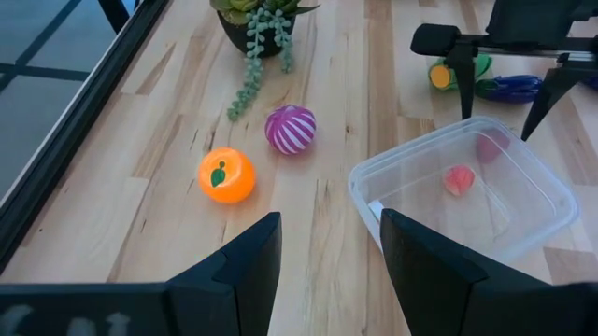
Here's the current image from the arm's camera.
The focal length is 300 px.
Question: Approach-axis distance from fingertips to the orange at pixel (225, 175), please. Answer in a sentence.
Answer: The orange at pixel (225, 175) is 6.2 inches ahead.

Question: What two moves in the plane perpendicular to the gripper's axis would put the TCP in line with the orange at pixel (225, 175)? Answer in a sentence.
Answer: Aligning the claw with the orange at pixel (225, 175) in the gripper's frame takes 3.1 inches to the left and 1.6 inches down.

